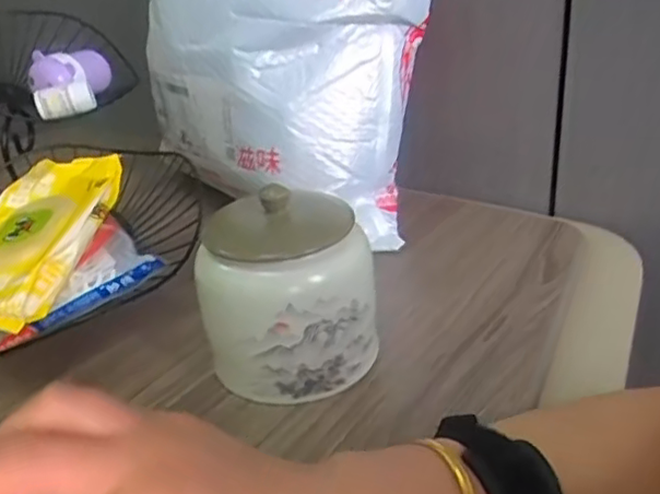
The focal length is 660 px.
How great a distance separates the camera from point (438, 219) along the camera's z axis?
673 mm

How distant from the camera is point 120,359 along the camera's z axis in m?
0.497

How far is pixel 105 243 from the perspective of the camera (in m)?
0.566

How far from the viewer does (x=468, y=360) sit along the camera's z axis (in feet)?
1.515

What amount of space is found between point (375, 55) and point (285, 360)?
297 millimetres

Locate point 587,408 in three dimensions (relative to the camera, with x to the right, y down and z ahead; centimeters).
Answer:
(13.0, 8.2, 33.3)

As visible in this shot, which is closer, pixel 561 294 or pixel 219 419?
pixel 219 419

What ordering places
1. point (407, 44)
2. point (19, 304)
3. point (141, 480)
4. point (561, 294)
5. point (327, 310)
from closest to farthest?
1. point (141, 480)
2. point (327, 310)
3. point (19, 304)
4. point (561, 294)
5. point (407, 44)

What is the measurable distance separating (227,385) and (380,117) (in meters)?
0.285

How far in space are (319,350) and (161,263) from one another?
0.173 metres

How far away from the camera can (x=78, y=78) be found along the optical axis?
0.633m

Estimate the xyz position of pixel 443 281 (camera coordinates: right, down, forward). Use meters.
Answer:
(0.098, 0.030, 0.570)

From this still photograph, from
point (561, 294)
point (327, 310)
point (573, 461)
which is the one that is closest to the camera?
point (573, 461)

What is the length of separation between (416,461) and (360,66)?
38.0cm

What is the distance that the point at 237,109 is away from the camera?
0.583 m

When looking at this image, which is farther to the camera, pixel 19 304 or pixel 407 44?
pixel 407 44

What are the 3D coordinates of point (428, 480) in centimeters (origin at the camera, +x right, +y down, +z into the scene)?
(4.2, 9.9, 28.1)

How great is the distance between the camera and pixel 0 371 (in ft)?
1.605

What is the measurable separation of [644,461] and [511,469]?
0.062m

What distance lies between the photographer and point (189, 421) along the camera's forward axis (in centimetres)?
27.0

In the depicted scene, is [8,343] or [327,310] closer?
[327,310]

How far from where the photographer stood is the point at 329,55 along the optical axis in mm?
565

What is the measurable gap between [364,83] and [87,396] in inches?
16.13
